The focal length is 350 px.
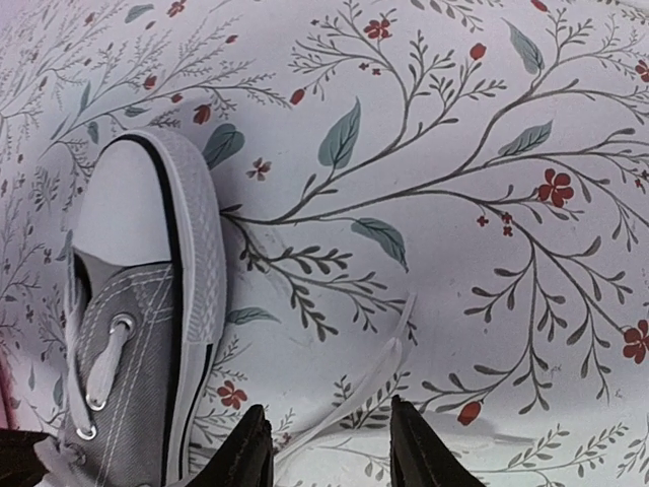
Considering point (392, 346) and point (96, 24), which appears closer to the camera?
point (392, 346)

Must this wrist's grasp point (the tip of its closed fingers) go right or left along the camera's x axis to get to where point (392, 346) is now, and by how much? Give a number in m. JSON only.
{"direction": "right", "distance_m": 0.024}

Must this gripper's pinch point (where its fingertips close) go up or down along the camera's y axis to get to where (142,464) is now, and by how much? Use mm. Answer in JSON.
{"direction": "down", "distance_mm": 36}

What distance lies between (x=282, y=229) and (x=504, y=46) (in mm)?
130

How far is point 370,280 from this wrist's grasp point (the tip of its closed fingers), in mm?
55

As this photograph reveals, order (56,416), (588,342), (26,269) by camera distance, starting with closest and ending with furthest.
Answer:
(588,342) → (56,416) → (26,269)

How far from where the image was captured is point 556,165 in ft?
0.378

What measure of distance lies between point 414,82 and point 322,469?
0.561ft

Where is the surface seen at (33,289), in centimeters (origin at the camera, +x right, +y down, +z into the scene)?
(-22.0, 3.6, 19.4)

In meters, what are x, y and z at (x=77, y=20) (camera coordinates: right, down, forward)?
(-0.238, -0.211, 0.224)

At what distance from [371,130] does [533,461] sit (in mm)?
155

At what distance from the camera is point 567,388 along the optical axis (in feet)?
0.345

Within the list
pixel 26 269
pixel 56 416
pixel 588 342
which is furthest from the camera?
pixel 26 269

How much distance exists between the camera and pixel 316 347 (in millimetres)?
134

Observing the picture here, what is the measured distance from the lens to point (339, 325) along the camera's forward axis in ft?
0.435

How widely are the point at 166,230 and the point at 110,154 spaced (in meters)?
0.047

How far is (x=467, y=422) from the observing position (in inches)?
4.52

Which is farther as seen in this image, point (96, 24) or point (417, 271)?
point (96, 24)

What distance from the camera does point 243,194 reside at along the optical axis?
0.150m

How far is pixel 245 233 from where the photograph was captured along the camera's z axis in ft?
0.483

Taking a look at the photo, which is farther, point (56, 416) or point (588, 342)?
point (56, 416)

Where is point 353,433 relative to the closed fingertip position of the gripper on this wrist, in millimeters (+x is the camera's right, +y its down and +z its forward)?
(10, 26, 33)

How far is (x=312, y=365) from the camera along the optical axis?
13.4 centimetres

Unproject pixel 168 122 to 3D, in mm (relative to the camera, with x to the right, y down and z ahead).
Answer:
(-85, -65, 167)

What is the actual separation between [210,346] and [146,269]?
0.042m

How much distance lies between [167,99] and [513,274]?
0.192 m

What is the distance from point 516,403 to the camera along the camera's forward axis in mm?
110
